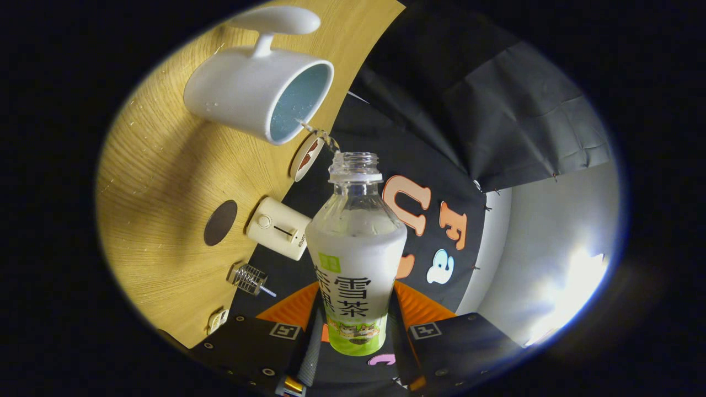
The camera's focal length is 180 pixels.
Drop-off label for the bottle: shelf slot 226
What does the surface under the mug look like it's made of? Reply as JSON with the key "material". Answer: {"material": "wood"}
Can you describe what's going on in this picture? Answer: Through a round fisheye view, a gripper with orange fingers holds a bottle while liquid pours from it into a white mug. The mug is on a light wooden surface along with a dark round disc, a small cream-coloured object and a wire coil item. Behind them are black sheeting with colourful letters on it and a bright light.
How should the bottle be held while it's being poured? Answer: Firmly but without squeezing, tilted slowly.
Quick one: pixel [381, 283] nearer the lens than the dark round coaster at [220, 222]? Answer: yes
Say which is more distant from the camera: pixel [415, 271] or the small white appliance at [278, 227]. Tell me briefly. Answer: The farther one is pixel [415, 271].
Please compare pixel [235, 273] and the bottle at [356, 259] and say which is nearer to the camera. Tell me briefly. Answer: I'd say the bottle at [356, 259].
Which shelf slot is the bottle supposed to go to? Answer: The bottle should go to shelf slot 226.
